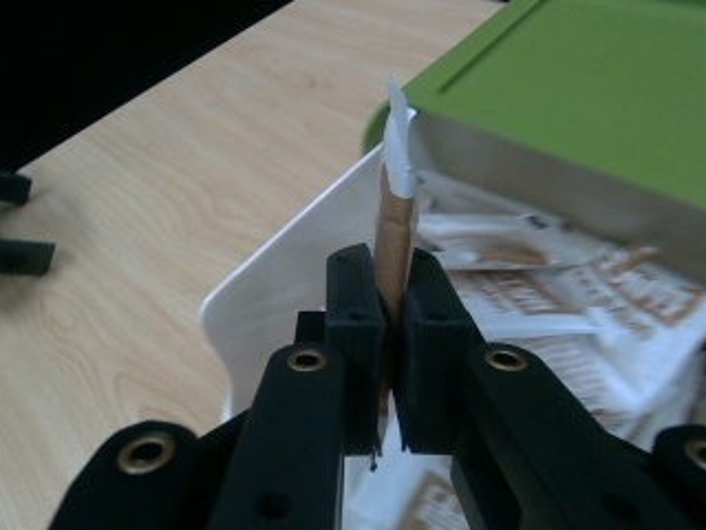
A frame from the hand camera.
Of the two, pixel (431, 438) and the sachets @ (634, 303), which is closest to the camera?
Pixel (431, 438).
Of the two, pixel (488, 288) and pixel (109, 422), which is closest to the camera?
Pixel (488, 288).
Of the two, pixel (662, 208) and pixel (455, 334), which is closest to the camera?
Pixel (455, 334).
